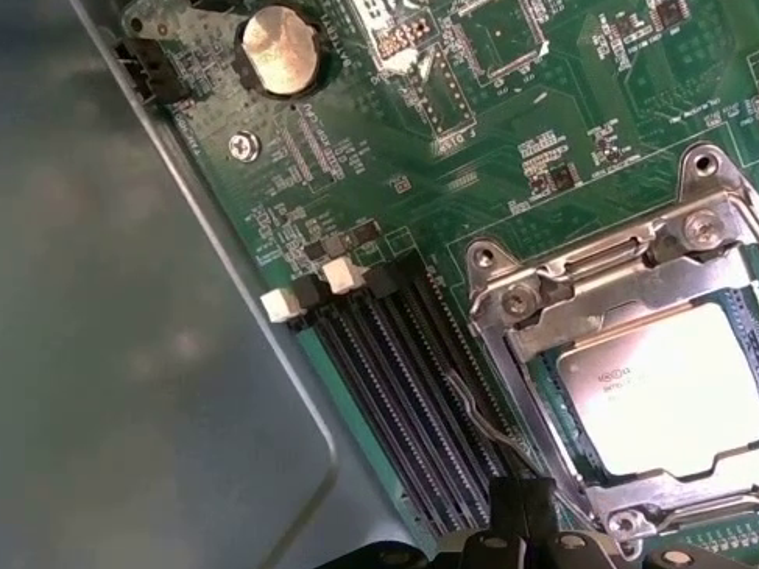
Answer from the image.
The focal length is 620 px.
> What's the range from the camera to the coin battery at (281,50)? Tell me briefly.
14.5 centimetres.
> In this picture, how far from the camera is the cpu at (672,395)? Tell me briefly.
Depth: 14.9 centimetres.
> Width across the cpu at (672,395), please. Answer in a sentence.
I'd estimate 4.2 centimetres.
